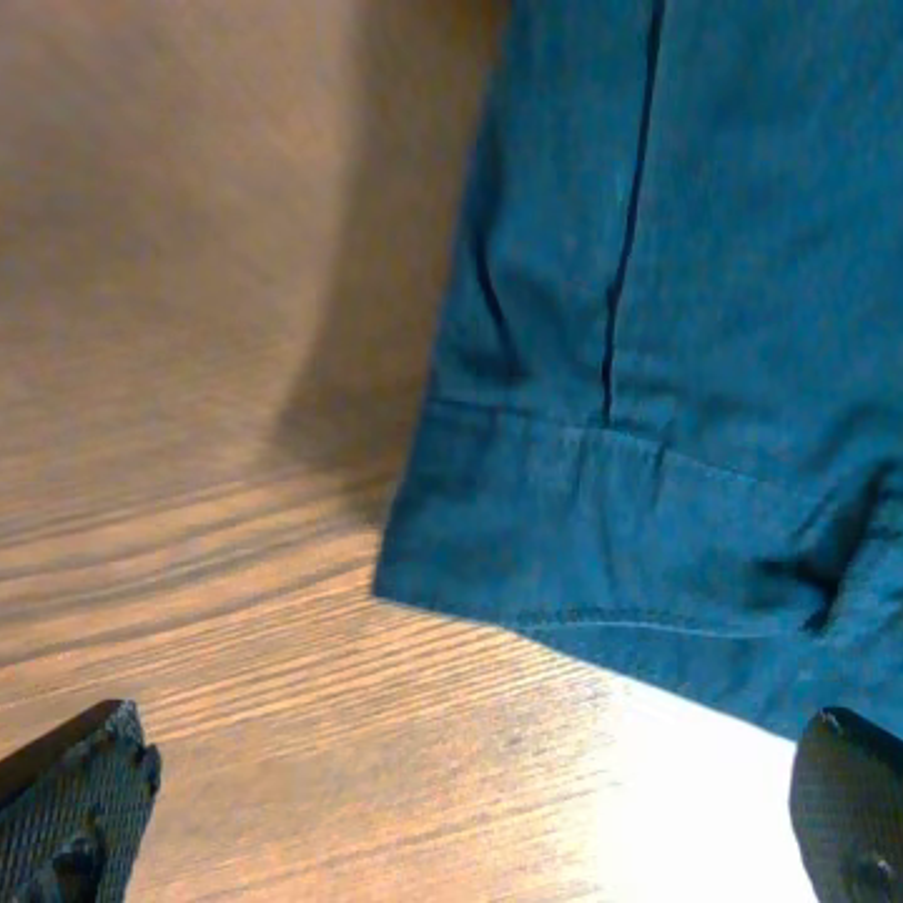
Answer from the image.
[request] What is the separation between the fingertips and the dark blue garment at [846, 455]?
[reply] 132 mm
